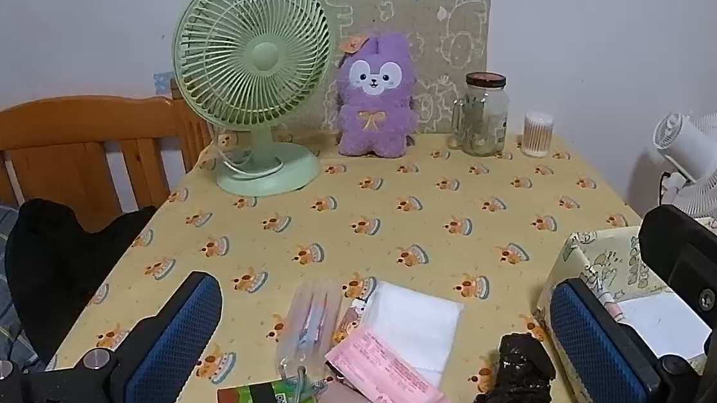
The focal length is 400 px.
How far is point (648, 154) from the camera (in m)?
0.856
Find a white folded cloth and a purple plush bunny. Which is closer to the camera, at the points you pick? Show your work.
White folded cloth: pixel (418, 320), depth ≈ 27.8 cm
Purple plush bunny: pixel (376, 97), depth ≈ 66.3 cm
Comparison: 27.8 < 66.3
Closer to the camera: white folded cloth
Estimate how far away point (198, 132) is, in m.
0.738
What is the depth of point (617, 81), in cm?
77.6
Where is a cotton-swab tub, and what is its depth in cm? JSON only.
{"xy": [538, 134], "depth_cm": 68.3}
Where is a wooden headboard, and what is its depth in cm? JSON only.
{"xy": [72, 150], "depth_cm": 73.1}
